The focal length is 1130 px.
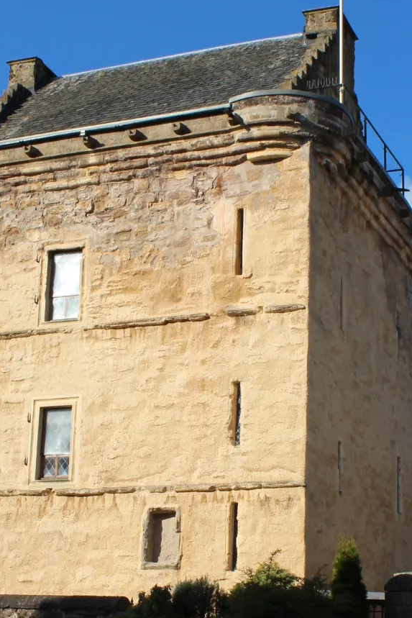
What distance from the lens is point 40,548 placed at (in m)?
21.3

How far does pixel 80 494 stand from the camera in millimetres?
21254

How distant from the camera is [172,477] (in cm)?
2048

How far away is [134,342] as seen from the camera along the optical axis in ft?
70.9

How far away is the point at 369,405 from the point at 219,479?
4650 millimetres

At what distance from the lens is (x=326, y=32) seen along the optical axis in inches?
977

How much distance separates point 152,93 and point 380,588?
460 inches

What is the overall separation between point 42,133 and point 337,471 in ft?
32.1

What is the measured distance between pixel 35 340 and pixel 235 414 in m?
4.70

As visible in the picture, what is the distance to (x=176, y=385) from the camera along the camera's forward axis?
20951 millimetres

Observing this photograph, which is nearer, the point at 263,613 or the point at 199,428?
the point at 263,613

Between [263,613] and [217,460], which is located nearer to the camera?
[263,613]

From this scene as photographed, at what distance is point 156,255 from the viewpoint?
21.9m

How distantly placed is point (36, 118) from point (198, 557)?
455 inches

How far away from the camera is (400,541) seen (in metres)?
24.7

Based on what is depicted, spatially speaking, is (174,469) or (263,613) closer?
(263,613)

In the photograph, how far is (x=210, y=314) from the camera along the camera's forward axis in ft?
68.8

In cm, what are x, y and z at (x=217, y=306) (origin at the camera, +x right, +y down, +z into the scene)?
(21, -5, 2098)

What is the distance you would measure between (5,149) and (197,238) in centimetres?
501

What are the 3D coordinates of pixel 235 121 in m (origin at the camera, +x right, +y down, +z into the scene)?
(0.56, -3.53, 21.53)

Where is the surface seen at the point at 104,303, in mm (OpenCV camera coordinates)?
(-1972, -95, 22134)
